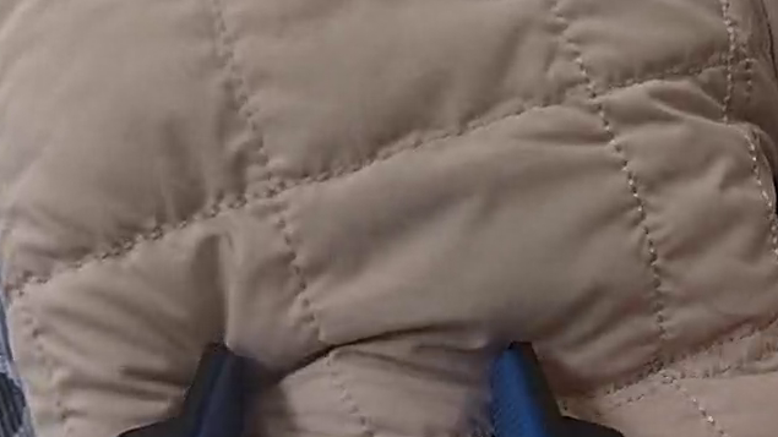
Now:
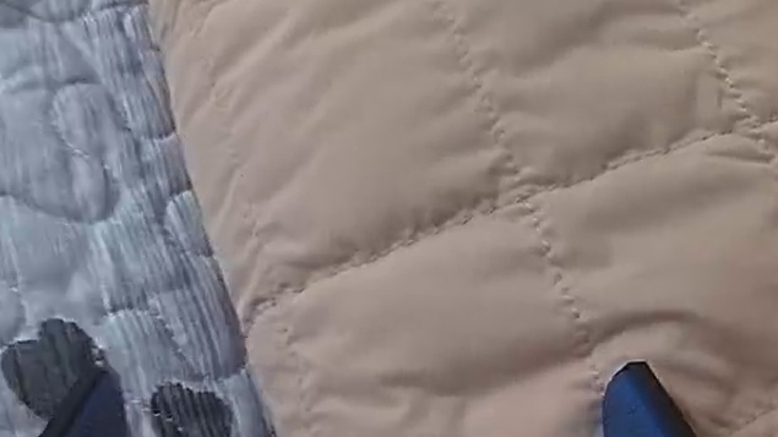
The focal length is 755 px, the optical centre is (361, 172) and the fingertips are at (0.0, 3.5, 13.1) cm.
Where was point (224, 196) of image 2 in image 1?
out of view
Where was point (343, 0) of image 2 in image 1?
out of view
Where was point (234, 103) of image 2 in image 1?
out of view
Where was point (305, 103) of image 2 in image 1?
[50, 77]
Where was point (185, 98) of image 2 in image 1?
out of view
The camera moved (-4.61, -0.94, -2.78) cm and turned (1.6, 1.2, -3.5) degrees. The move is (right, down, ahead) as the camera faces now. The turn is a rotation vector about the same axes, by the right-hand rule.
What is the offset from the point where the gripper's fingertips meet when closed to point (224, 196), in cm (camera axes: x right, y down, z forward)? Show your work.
Same point in image 1: out of view, so can't triangulate
Depth ~ 15.5 cm
Right of the camera = (x - centre x) * depth / focal length = (224 - 361) * 15.5 / 755 = -2.8 cm
Down from the camera = (y - centre y) * depth / focal length = (196 - 172) * 15.5 / 755 = 0.5 cm
Offset = (right, down, depth) - fingertips = (-2.8, 0.5, 15.5) - (0.0, 3.5, 13.1) = (-2.8, -3.0, 2.4) cm
Is that point where the fingertips would close? no
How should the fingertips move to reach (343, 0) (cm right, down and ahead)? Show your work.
Same point in image 1: out of view, so can't triangulate
Depth ~ 15.4 cm
Right of the camera = (x - centre x) * depth / focal length = (343 - 361) * 15.4 / 755 = -0.4 cm
Down from the camera = (y - centre y) * depth / focal length = (0 - 172) * 15.4 / 755 = -3.5 cm
Offset = (right, down, depth) - fingertips = (-0.4, -3.5, 15.4) - (0.0, 3.5, 13.1) = (-0.4, -7.0, 2.3) cm
Is that point where the fingertips would close? no
